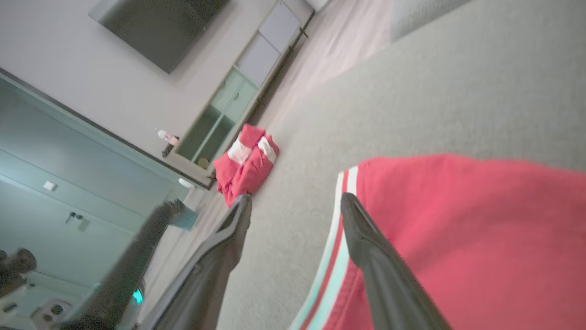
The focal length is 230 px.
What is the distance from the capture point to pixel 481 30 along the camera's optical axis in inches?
7.50

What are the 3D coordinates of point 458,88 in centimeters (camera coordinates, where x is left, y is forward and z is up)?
(-13.0, 17.3, 7.5)

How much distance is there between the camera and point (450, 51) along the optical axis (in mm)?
205

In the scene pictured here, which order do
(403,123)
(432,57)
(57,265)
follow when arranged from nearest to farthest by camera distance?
(403,123)
(432,57)
(57,265)

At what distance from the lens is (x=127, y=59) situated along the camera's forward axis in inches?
74.19

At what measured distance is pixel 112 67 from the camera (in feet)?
6.015

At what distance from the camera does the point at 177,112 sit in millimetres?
2101

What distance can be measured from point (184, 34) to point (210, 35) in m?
0.276

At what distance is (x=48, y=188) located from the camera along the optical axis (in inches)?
82.77

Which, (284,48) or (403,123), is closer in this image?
(403,123)

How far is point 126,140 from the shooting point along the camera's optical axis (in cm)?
191.1

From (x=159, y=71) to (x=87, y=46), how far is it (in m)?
0.535

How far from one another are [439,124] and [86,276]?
3280mm

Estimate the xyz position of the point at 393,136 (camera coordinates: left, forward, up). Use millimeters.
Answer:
(-90, 202, 42)

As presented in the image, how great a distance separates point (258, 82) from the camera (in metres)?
2.270

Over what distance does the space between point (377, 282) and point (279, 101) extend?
7.224 feet

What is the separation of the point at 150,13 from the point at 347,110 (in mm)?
2534

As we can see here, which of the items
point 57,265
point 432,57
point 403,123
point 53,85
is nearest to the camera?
point 403,123

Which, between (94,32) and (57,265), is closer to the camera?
(94,32)

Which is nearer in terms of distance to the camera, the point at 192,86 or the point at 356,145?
the point at 356,145

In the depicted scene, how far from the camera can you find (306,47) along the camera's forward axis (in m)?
2.392

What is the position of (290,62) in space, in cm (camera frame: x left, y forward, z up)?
(3.0, 263.8, 142.7)

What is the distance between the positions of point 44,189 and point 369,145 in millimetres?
3127
